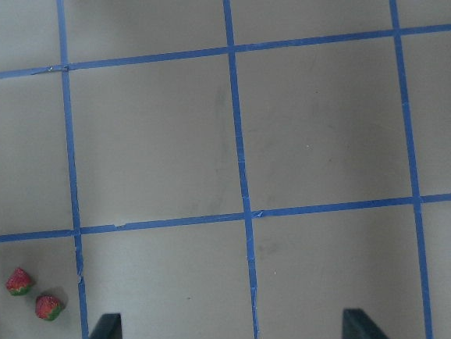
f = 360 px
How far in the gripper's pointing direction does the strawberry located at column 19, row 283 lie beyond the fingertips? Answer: about 0.317 m
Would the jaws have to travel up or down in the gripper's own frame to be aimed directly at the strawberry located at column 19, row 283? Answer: down
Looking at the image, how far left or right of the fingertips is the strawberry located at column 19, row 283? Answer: left 0.262 m
